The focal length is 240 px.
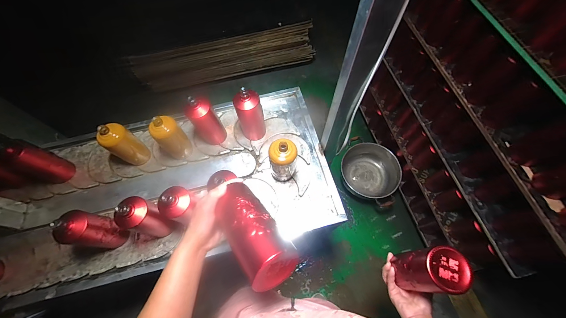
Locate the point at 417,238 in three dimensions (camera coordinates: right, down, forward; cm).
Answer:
(78.4, 46.4, 138.6)

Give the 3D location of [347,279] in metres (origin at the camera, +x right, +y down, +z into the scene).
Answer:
(0.350, 0.652, 1.284)

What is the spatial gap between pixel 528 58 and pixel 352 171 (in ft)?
3.08

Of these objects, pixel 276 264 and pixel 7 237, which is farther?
pixel 7 237

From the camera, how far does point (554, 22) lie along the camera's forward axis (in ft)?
1.91

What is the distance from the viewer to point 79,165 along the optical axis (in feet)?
2.77

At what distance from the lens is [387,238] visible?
1436 millimetres

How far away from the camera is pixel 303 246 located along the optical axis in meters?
1.34

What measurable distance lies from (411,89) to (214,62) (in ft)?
4.30

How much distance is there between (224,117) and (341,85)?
0.50m

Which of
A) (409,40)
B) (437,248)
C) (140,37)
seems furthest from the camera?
(140,37)

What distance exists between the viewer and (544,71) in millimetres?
574

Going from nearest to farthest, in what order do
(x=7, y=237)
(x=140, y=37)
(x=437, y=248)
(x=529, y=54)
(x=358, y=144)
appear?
(x=437, y=248) < (x=529, y=54) < (x=7, y=237) < (x=358, y=144) < (x=140, y=37)

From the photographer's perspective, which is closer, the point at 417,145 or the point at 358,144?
the point at 417,145

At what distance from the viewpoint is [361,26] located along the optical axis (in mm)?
401

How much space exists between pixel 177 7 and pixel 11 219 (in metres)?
1.39

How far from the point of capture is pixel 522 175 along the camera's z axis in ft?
2.31

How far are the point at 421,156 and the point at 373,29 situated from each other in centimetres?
101.5

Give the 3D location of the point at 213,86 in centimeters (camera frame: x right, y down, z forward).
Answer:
(-54.4, -56.4, 185.3)

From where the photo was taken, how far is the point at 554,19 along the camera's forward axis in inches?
22.84

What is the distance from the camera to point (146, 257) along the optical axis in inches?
28.00

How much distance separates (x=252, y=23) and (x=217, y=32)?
9.88 inches
